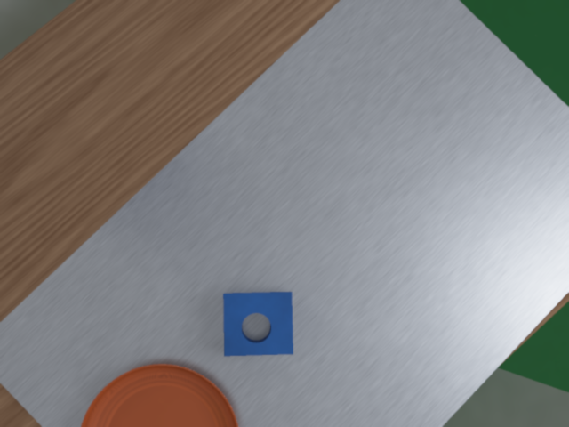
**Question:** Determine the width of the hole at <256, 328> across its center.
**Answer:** Roughly 31 mm.

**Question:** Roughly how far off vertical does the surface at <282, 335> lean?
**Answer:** Roughly 90°.

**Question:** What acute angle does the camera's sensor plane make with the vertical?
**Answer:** Roughly 83°.

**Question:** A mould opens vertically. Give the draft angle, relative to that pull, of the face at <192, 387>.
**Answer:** Roughly 71°.

